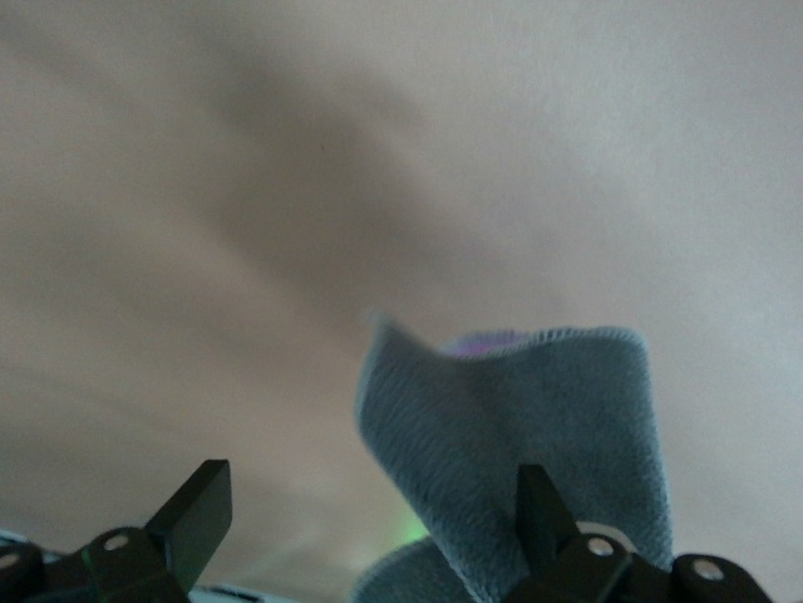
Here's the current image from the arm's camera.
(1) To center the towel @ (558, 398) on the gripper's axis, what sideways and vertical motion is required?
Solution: Right: 6.5 cm, then up: 2.9 cm.
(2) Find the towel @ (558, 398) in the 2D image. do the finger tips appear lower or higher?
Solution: Lower.
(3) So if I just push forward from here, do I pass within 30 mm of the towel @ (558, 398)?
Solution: no
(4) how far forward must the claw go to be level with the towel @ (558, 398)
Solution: Roughly 1.2 cm.
